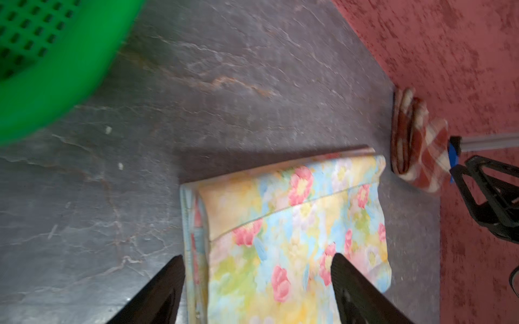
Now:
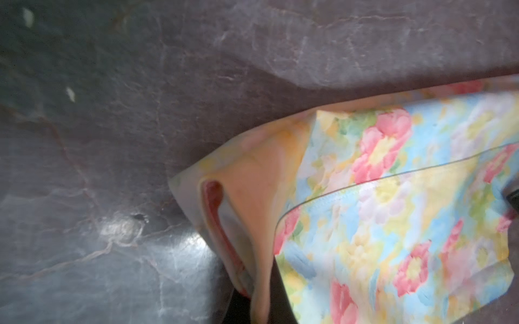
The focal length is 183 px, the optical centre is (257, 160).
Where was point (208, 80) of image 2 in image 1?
[195, 157]
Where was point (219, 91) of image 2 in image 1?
[201, 163]
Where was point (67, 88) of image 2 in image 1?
[119, 163]
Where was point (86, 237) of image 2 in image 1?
[109, 256]
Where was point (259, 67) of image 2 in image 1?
[222, 151]
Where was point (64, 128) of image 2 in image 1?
[112, 184]
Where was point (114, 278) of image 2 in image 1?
[121, 289]
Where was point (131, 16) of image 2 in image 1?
[159, 128]
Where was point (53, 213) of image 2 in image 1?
[91, 239]
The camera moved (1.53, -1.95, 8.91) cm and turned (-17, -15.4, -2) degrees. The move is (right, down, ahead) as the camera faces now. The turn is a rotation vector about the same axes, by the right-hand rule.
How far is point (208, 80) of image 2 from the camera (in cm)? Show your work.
Match in image 1: (195, 157)
Lens distortion: small
With the camera's turn undone = (195, 157) rotated by (17, 15.4, 2) degrees = (246, 101)
Parallax in x = 246 - 208 = 38 px
Pixels from centre = 246 - 257 = -11 px
Depth = (focal length * move right - pixels from centre * move ahead) / parallax = (183 * 1.53 - (-11) * 8.91) / 38 = (279.99 - (-98.01)) / 38 = 378 / 38 = 9.9 cm
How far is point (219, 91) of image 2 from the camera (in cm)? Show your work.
Match in image 1: (201, 163)
Lens distortion: small
With the camera's turn undone = (201, 163) rotated by (17, 15.4, 2) degrees = (252, 107)
Parallax in x = 252 - 219 = 33 px
Pixels from centre = 252 - 257 = -5 px
Depth = (focal length * move right - pixels from centre * move ahead) / parallax = (183 * 1.53 - (-5) * 8.91) / 33 = (279.99 - (-44.55)) / 33 = 324.54 / 33 = 9.8 cm
